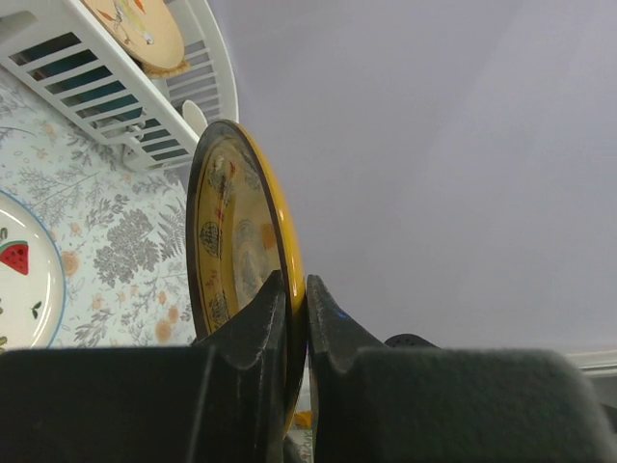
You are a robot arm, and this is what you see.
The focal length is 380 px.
The spot at pixel (387, 148) is less than 40 cm from camera, true? Reply YES or NO.
=> NO
Estimate how far from the lens the spot at pixel (98, 257) is.
=> The camera's distance to the spot at pixel (98, 257) comes out to 52.1 cm.
what is distance of the spot at pixel (554, 337) to the camera
=> Measured from the camera, the spot at pixel (554, 337) is 77.8 cm away.
Kindly provide the distance between the spot at pixel (244, 172) and the spot at pixel (387, 148).
=> The estimated distance from the spot at pixel (387, 148) to the spot at pixel (244, 172) is 58.9 cm.
Find the depth of the spot at pixel (328, 63).
=> The spot at pixel (328, 63) is at a depth of 68.2 cm.
Please report how much more distance separates the camera from the spot at pixel (425, 264) than from the spot at pixel (244, 172).
=> With the spot at pixel (244, 172) set to zero depth, the spot at pixel (425, 264) sits at 60.4 cm.
What's the depth to the spot at pixel (434, 99)?
=> The spot at pixel (434, 99) is at a depth of 66.5 cm.
What's the spatial distance between the spot at pixel (425, 264) and the spot at pixel (328, 63)?
=> The direct distance between the spot at pixel (425, 264) and the spot at pixel (328, 63) works out to 43.5 cm.
